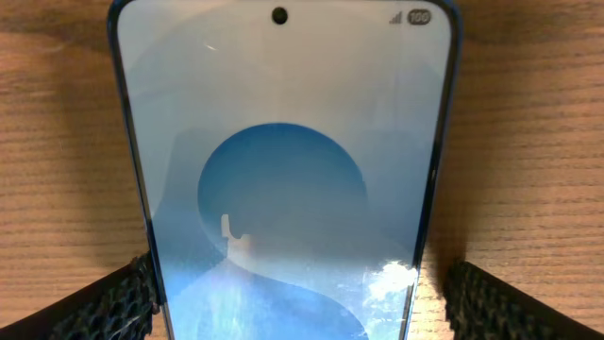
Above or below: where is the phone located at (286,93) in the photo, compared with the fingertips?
above
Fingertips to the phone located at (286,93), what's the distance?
2.3 in
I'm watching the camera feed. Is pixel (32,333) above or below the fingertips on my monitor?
below
